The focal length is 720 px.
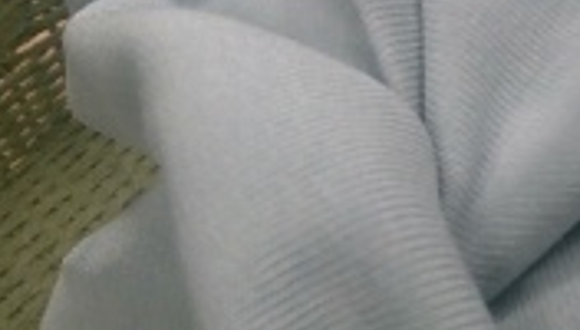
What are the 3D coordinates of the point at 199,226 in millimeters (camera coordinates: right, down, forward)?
(-8, 6, 68)

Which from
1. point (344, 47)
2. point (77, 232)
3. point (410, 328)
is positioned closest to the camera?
point (410, 328)

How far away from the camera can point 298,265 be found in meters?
0.063

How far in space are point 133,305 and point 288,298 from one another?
0.181 ft

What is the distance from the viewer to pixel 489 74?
7.2 cm

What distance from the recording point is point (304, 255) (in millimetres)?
63

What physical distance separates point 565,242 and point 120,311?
71 mm

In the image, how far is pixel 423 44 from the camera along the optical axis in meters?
0.076

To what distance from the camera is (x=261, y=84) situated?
0.072m

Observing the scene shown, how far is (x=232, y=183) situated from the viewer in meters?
0.068

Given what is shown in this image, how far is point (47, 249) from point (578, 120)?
34.1 cm

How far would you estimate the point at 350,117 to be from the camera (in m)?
0.069

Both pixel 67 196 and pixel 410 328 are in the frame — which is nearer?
pixel 410 328

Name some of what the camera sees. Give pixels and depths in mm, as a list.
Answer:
- cloth (555, 209): 65 mm

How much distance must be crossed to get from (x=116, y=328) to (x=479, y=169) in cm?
6.7

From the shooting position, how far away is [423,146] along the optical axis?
70mm

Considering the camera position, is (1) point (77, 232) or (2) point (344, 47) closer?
(2) point (344, 47)

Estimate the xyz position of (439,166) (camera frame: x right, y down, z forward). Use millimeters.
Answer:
(15, 0, 72)
